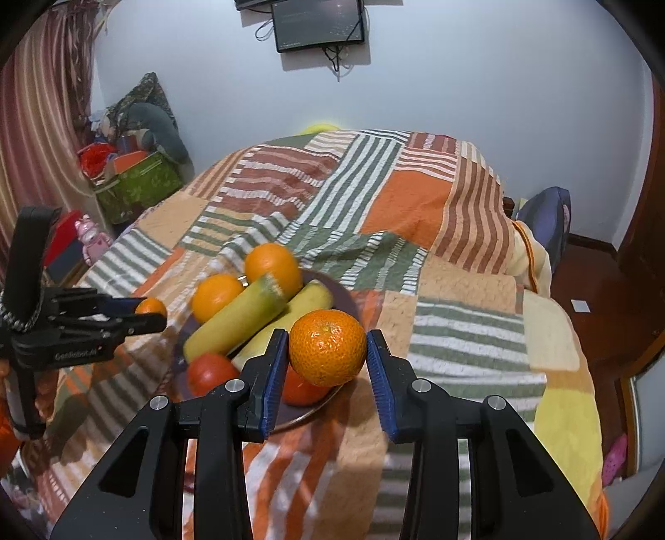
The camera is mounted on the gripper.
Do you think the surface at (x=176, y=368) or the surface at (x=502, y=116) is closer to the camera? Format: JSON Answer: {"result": "surface at (x=176, y=368)"}
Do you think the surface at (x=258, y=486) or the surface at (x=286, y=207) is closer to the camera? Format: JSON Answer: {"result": "surface at (x=258, y=486)"}
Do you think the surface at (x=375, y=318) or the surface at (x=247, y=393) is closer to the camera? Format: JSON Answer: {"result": "surface at (x=247, y=393)"}
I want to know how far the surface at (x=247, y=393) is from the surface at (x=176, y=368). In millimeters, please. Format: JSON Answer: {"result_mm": 191}
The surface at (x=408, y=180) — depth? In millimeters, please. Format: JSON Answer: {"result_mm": 408}
